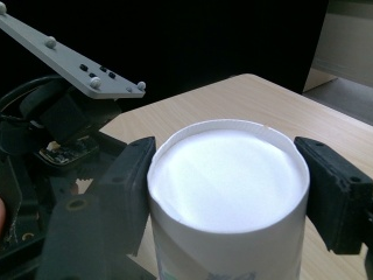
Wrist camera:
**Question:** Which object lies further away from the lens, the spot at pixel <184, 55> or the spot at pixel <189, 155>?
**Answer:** spot at pixel <184, 55>

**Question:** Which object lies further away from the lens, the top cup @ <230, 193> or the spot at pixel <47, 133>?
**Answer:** spot at pixel <47, 133>

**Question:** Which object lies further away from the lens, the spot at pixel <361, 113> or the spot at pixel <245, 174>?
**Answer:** spot at pixel <361, 113>

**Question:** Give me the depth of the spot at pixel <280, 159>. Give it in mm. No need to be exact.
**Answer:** 89

